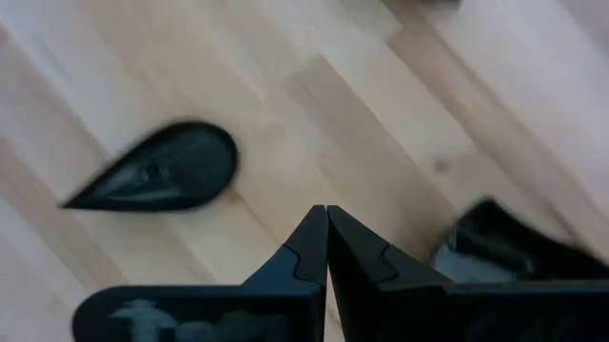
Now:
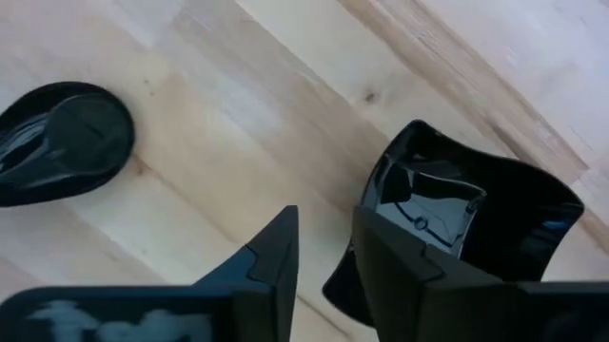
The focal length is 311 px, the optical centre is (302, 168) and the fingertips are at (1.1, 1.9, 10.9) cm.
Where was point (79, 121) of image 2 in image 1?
[194, 151]
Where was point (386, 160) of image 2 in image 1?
[456, 228]
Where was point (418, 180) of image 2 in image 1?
[478, 248]
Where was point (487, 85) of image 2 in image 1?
[549, 172]
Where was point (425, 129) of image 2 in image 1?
[495, 208]
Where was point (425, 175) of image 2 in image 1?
[489, 244]
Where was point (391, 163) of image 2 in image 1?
[460, 229]
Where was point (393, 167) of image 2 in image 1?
[459, 234]
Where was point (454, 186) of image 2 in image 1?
[509, 259]
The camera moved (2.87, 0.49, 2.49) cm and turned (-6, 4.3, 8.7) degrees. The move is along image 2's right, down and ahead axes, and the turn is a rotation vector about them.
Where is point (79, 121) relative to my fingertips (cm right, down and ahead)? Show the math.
Same point in image 1: (194, 151)
Lens distortion: small
Without the rotation = (194, 151) rotated by (6, -4.3, -8.7) degrees = (162, 136)
Shift in x = 162 - 79 = 83 px
Pixels from centre = 162 - 302 = -140 px
Depth = (focal length × move right - pixels from centre × move ahead) / shift = (311 × 2.87 - (-140) × 2.49) / 83 = (892.57 - (-348.6)) / 83 = 1241.17 / 83 = 15.0 cm
Right of the camera ≈ -11.0 cm
Down from the camera ≈ -2.3 cm
Offset = (right, down, depth) - fingertips = (-11.0, -2.3, 15.0) - (1.1, 1.9, 10.9) = (-12.1, -4.2, 4.1) cm
Would closing now pinch that exact spot? no
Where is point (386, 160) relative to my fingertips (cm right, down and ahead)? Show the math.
Same point in image 1: (456, 228)
Lens distortion: small
Without the rotation = (456, 228) rotated by (6, -4.3, -8.7) degrees = (431, 172)
Shift in x = 431 - 386 = 45 px
Pixels from centre = 431 - 302 = 129 px
Depth = (focal length × move right - pixels from centre × move ahead) / shift = (311 × 2.87 - 129 × 2.49) / 45 = (892.57 - 321.21) / 45 = 571.36 / 45 = 12.7 cm
Right of the camera = (x - centre x) × depth / focal length = (386 - 302) × 12.7 / 311 = 3.4 cm
Down from the camera = (y - centre y) × depth / focal length = (160 - 168) × 12.7 / 311 = -0.3 cm
Offset = (right, down, depth) - fingertips = (3.4, -0.3, 12.7) - (1.1, 1.9, 10.9) = (2.3, -2.2, 1.8) cm
Would closing now pinch that exact spot? no
